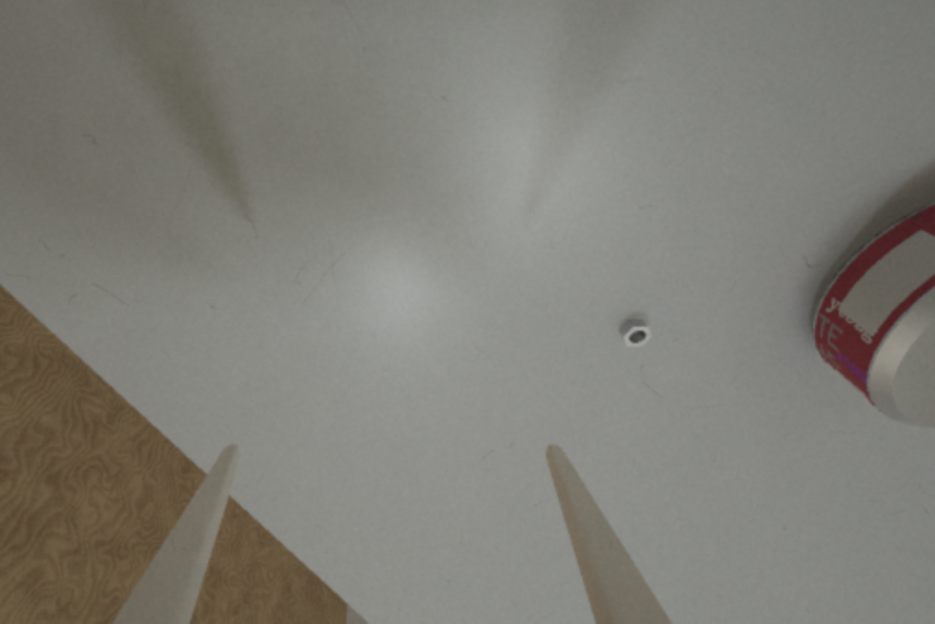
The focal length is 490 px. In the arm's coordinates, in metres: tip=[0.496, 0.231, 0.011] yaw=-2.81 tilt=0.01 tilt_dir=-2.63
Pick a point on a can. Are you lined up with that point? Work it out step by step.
Can: at (917, 316)
Going straight down, the gripper lands at: (393, 315)
Error right in the image ≈ 0.161 m
Error up in the image ≈ 0.023 m
Image right, in the arm's axes = (cos(yaw), sin(yaw)) = (cos(-2.81), sin(-2.81)) = (-0.946, -0.326)
Image up, in the arm's axes = (-sin(yaw), cos(yaw)) = (0.326, -0.946)
Move = error right · image right + error up · image up = 0.161 · (-0.946, -0.326) + 0.023 · (0.326, -0.946) = (-0.145, -0.074) m
Goal = tip + move = (0.496, 0.231) + (-0.145, -0.074) = (0.351, 0.157) m
Length of the move = √((-0.145)² + (-0.074)²) = 0.163 m
Lined up (within 0.02 m)? 0.163 ≥ 0.02, so no
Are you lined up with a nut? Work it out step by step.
Nut: at (639, 335)
Going straight down, the gripper lands at: (393, 315)
Error right in the image ≈ 0.096 m
Error up in the image ≈ -0.009 m
Image right, in the arm's axes = (cos(yaw), sin(yaw)) = (cos(-2.81), sin(-2.81)) = (-0.946, -0.326)
Image up, in the arm's axes = (-sin(yaw), cos(yaw)) = (0.326, -0.946)
Move = error right · image right + error up · image up = 0.096 · (-0.946, -0.326) + (-0.009) · (0.326, -0.946) = (-0.094, -0.023) m
Goal = tip + move = (0.496, 0.231) + (-0.094, -0.023) = (0.402, 0.208) m
Length of the move = √((-0.094)² + (-0.023)²) = 0.097 m
Lined up (within 0.02 m)? 0.097 ≥ 0.02, so no
